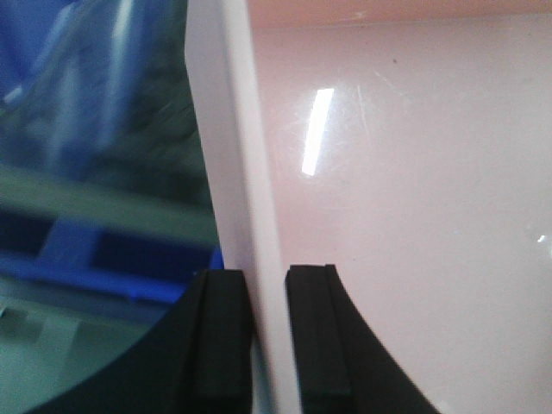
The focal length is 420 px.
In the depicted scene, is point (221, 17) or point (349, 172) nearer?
point (221, 17)

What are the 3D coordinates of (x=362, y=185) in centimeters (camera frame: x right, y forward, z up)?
(4.7, 20.9, 0.1)

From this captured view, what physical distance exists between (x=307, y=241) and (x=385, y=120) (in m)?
0.073

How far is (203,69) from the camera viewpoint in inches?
6.14

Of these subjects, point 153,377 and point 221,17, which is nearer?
point 153,377

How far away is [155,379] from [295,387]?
0.090ft

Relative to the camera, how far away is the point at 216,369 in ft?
0.254

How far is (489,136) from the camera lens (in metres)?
0.219

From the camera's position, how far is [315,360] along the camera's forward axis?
2.97 inches

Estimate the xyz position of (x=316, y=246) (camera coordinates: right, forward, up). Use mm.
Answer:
(24, 202, -28)

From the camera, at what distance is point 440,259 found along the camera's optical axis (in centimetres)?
21.2

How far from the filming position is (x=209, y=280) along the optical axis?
0.104 meters

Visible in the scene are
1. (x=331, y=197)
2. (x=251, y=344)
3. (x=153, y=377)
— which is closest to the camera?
(x=153, y=377)

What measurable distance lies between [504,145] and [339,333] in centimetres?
18.2

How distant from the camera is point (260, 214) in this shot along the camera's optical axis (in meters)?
0.099

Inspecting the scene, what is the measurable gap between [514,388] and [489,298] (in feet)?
0.140

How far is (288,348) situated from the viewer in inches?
3.37

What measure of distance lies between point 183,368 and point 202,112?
129 millimetres

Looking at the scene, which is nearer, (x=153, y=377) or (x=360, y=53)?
(x=153, y=377)

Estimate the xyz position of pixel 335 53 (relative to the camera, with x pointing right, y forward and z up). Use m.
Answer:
(0.034, 0.210, 0.066)

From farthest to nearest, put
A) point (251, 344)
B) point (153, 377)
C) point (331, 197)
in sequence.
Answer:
point (331, 197) > point (251, 344) > point (153, 377)

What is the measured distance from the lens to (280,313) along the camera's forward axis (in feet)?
0.296

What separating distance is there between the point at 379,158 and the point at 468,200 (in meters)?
0.051
